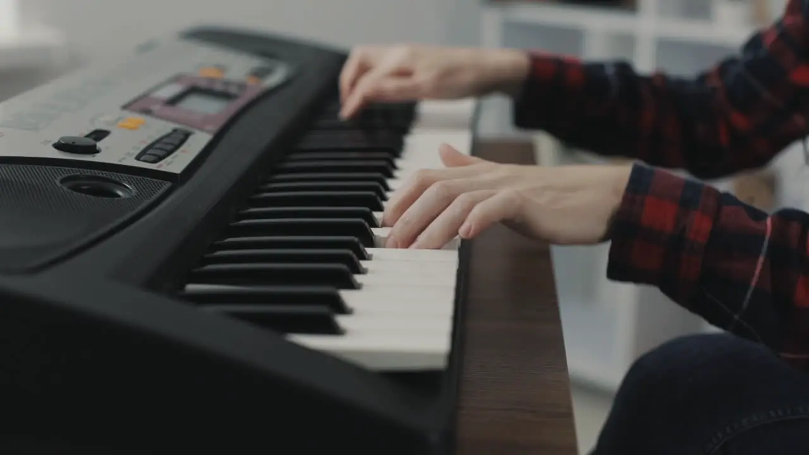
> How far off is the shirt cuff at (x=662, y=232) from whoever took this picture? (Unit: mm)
825
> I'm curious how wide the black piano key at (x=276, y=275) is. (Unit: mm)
10
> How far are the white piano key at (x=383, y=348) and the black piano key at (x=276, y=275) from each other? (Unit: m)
0.093
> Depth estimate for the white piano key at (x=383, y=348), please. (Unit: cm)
63.7
